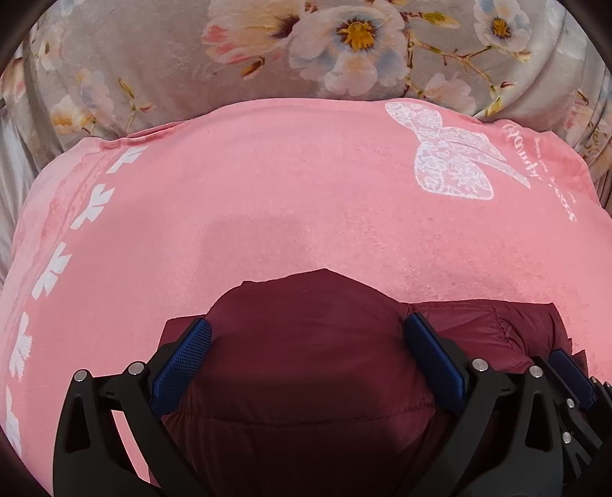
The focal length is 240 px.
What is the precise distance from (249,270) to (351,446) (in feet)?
0.48

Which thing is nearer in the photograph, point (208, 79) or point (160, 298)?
point (160, 298)

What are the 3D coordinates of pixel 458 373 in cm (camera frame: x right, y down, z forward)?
(5.5, 4.5, 6.3)

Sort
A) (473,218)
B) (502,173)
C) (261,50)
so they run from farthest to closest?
(261,50) → (502,173) → (473,218)

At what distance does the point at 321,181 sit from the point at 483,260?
0.18 metres

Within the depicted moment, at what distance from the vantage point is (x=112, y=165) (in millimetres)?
365

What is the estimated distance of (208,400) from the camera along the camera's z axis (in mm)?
91

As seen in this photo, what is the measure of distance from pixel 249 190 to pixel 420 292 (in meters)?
0.20

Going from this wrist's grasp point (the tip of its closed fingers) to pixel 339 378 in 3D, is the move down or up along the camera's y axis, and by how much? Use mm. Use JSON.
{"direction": "down", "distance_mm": 22}

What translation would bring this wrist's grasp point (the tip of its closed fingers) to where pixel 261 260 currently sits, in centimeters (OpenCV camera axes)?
(-3.6, -2.6, 6.1)

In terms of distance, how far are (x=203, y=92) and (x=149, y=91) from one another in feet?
0.43

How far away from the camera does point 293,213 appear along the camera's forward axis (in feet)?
0.72

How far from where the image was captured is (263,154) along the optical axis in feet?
0.93

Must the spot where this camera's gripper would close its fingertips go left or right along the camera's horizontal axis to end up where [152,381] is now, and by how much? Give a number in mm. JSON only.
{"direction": "left", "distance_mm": 55}

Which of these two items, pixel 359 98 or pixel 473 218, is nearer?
pixel 473 218

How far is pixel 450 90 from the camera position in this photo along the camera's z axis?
1.090 feet

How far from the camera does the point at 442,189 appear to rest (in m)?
0.22

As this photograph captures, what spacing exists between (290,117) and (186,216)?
22.4 cm

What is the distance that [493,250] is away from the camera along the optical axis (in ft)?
0.55

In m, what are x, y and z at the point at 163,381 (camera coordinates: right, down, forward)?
(-0.052, 0.048, 0.065)

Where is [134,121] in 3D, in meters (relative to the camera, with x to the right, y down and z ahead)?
(-0.407, -0.306, 0.388)

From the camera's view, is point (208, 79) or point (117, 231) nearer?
point (117, 231)

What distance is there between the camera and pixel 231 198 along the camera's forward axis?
24.7cm

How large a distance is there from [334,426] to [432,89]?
54.1 centimetres

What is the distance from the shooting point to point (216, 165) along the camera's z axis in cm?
28.9

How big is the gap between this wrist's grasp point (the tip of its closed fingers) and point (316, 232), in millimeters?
89

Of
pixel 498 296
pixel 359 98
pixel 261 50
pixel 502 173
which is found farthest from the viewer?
pixel 359 98
